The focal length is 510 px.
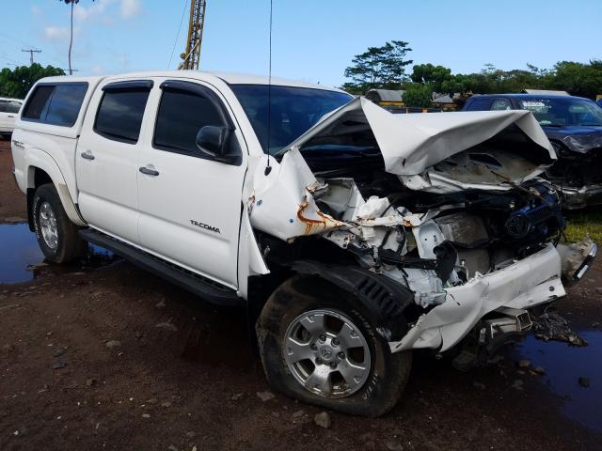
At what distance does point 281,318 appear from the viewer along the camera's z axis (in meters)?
3.07

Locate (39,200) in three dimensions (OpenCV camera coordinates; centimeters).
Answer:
(-286, -27, 563)

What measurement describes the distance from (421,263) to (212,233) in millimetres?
1466

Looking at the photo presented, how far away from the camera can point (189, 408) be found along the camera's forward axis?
10.2ft

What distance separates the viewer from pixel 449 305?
255 cm

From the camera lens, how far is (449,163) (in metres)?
3.27

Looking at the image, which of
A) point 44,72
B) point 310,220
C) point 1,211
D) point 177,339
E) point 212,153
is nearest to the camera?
point 310,220

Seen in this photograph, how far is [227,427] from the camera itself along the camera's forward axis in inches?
115

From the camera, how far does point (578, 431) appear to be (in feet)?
9.61

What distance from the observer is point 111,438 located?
280cm

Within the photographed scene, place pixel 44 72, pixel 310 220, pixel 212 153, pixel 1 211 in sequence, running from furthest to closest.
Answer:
1. pixel 44 72
2. pixel 1 211
3. pixel 212 153
4. pixel 310 220

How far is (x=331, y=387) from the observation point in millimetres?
3008

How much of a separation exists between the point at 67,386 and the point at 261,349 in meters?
1.29

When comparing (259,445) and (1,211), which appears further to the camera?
(1,211)

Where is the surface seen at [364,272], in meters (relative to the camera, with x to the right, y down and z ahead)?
(0.33, 0.24, 2.68)

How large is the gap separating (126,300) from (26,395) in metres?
1.62

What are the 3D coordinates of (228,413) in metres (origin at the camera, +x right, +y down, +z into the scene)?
(-0.43, 1.12, 3.04)

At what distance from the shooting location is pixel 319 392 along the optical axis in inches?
119

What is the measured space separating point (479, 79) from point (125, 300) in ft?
224

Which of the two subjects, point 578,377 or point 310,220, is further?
point 578,377

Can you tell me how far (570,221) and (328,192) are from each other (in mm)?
6053

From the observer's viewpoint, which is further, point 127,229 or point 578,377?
point 127,229

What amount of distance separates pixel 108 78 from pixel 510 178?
12.1 feet
